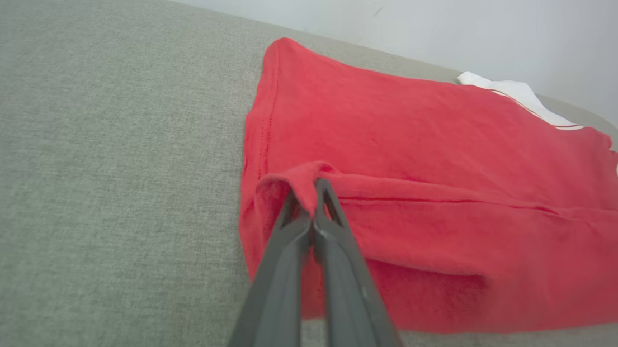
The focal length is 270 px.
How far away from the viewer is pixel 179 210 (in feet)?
0.458

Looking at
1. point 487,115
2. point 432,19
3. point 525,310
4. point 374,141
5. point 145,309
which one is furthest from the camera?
point 432,19

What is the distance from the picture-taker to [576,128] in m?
0.339

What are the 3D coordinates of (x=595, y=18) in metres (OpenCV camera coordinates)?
(0.586, -0.318, 0.534)

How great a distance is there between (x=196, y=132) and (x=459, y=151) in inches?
8.39

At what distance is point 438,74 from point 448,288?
0.987 feet

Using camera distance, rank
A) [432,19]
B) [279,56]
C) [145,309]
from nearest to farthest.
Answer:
[145,309]
[279,56]
[432,19]

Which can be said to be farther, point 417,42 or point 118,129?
point 417,42

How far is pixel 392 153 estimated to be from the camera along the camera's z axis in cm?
21.1

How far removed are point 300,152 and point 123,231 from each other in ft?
0.357

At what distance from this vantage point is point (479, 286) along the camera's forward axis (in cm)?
15.5

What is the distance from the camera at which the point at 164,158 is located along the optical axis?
0.155 m

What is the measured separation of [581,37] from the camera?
1.858ft

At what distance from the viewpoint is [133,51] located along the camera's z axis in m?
0.211

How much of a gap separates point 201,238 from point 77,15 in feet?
0.822

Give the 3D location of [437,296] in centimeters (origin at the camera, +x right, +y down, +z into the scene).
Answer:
(7.2, 6.9, 15.1)

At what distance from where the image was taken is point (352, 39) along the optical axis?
53.2cm

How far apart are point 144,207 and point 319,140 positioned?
11.7 cm

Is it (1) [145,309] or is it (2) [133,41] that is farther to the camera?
(2) [133,41]

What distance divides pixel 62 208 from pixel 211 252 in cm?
7.5

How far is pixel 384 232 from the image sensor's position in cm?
15.6

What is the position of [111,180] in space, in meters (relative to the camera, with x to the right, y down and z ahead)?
(-0.106, 0.003, 0.139)

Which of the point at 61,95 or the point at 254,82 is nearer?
the point at 61,95
